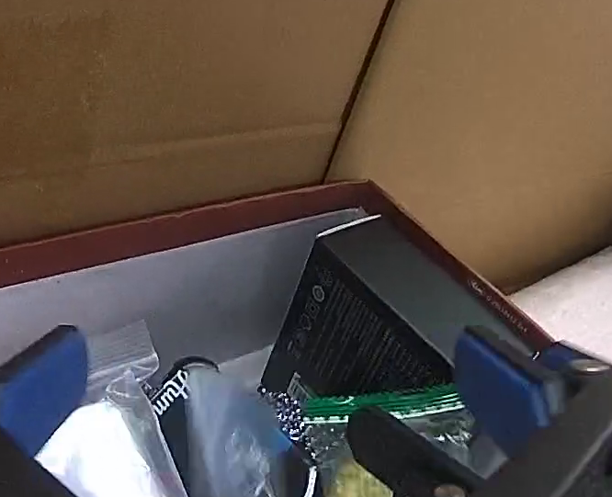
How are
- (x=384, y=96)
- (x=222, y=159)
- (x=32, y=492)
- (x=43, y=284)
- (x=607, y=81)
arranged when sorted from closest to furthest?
1. (x=32, y=492)
2. (x=43, y=284)
3. (x=222, y=159)
4. (x=384, y=96)
5. (x=607, y=81)

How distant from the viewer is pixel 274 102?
272 mm

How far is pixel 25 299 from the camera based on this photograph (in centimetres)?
24.0

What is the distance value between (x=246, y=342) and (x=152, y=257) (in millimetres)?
91

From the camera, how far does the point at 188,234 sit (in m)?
0.280

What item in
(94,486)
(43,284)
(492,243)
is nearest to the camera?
(94,486)

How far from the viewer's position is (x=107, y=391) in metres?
0.187

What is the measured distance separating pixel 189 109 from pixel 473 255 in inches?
11.36

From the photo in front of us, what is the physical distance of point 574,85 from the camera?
411 millimetres

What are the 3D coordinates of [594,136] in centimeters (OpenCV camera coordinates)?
(21.8, -8.0, 47.8)

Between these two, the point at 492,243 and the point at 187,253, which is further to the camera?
the point at 492,243

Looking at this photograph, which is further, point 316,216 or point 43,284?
point 316,216

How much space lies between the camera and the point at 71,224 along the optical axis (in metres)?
0.247

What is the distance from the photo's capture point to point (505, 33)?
331mm

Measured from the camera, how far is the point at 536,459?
0.254ft

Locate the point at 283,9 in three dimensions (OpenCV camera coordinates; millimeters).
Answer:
(-8, -87, 240)

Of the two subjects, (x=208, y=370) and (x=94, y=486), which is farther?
(x=208, y=370)

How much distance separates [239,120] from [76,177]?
7.0 cm

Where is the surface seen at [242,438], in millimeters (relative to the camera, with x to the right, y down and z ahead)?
(-22, 69, 240)

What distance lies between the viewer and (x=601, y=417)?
0.282 ft

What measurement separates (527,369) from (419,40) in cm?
21.6

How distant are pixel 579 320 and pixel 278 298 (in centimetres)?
28.4

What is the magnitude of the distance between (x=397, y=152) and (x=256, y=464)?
0.578 feet
